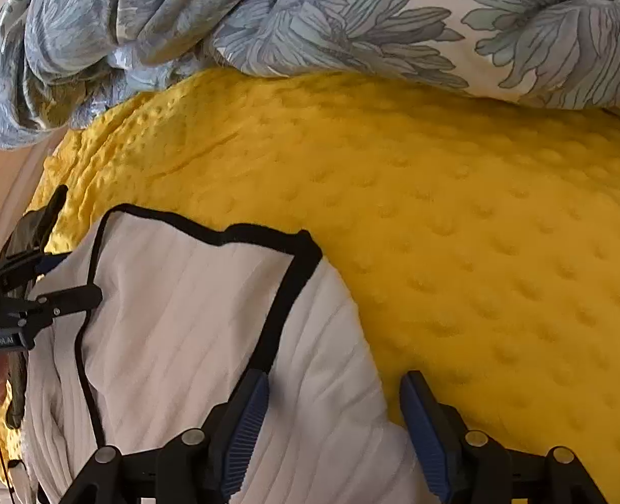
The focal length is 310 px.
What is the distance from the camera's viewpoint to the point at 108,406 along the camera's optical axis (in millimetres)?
140

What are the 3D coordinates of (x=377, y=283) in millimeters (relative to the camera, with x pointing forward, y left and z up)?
(122, -27, -12)

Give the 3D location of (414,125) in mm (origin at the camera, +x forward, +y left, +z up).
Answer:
(144, -52, 66)

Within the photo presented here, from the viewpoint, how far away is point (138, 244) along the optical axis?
191mm

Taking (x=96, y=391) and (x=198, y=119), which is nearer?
(x=96, y=391)

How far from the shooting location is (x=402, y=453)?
8.2 cm

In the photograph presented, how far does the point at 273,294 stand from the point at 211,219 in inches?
3.25

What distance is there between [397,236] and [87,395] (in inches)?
8.87

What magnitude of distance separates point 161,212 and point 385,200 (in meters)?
0.158

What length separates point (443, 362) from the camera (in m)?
0.100

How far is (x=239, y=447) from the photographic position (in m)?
0.074

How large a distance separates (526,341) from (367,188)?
95 mm

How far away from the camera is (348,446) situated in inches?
3.31

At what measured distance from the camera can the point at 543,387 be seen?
0.079 metres

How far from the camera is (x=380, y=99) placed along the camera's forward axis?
0.161 m

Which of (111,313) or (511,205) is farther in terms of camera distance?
(111,313)

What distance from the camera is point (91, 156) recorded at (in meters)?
0.317

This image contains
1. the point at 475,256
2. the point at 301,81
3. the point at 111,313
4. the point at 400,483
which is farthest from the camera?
the point at 301,81

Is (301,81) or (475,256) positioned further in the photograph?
(301,81)

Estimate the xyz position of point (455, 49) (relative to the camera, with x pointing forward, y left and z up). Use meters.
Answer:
(0.094, -0.054, 0.082)

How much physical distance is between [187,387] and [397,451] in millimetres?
102

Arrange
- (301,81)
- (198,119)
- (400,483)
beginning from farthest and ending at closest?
1. (198,119)
2. (301,81)
3. (400,483)

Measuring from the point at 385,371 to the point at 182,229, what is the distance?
0.147 metres
